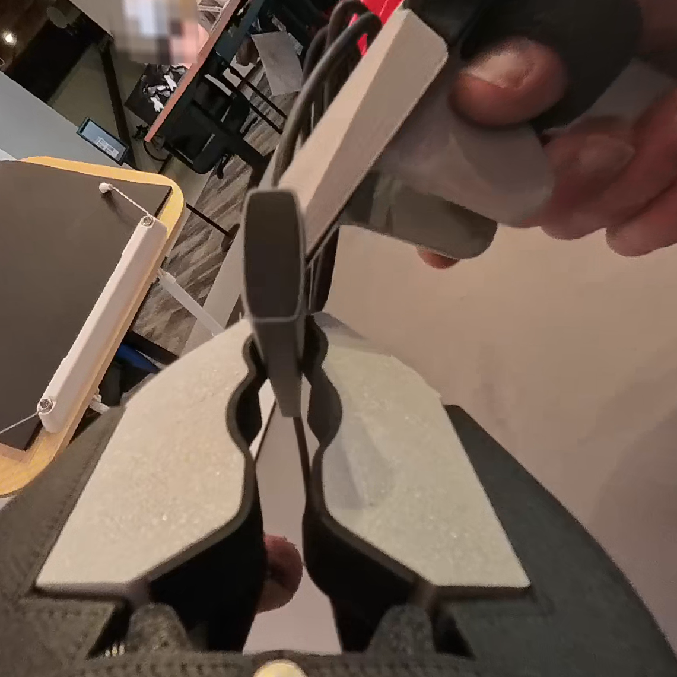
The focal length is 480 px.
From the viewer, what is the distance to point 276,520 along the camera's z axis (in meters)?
0.36

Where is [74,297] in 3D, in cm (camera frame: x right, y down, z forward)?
(-24.1, -3.4, 40.7)

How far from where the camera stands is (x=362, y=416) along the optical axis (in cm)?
9.1

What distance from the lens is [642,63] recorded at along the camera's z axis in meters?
0.15

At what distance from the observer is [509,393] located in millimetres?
277

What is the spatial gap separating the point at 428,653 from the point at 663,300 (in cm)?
24.1

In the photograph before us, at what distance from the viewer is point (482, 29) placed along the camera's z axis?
0.388 ft

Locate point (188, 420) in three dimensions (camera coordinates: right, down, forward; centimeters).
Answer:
(-2.9, 1.6, 8.7)

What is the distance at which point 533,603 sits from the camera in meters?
0.06

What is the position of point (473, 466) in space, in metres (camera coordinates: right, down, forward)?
(0.022, 0.022, 0.082)

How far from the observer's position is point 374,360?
0.354ft

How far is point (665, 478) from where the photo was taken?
0.20 metres

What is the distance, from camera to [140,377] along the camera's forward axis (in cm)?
209.3
